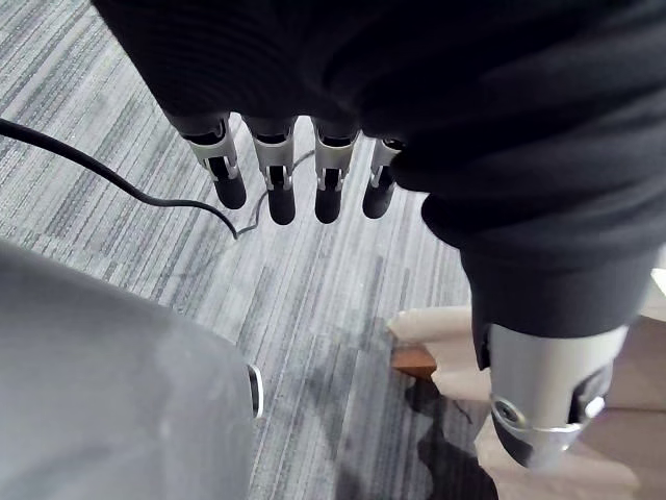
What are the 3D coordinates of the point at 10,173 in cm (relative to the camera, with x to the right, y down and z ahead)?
(-49.5, -12.9, 46.6)

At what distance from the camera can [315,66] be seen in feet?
0.209

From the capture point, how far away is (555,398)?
8.5 cm

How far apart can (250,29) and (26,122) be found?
2.144ft

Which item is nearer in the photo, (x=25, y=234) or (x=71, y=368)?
(x=71, y=368)

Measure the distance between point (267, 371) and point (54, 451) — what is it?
457 millimetres

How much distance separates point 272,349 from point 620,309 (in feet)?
1.834

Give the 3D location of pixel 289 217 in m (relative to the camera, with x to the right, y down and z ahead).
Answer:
(-0.032, -0.027, 0.196)

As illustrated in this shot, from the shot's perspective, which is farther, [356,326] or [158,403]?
[356,326]

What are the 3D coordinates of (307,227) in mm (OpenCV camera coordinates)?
(-74, -70, 682)

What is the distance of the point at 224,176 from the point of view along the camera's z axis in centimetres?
15.1

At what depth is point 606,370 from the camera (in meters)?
0.079

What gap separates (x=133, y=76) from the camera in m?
0.572

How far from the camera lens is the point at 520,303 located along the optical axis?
0.071 meters

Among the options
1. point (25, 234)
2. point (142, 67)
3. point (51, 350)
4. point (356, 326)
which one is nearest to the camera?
point (142, 67)

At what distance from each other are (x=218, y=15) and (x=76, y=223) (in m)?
0.581

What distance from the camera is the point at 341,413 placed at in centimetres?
59.4

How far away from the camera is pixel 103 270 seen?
49.5cm

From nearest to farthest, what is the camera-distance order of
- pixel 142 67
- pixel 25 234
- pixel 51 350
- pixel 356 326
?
pixel 142 67
pixel 51 350
pixel 25 234
pixel 356 326

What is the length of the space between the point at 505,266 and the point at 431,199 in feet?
0.074

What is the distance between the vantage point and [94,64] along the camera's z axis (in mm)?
544

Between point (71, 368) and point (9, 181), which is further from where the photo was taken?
point (9, 181)

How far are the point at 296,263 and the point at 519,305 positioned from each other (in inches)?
23.16
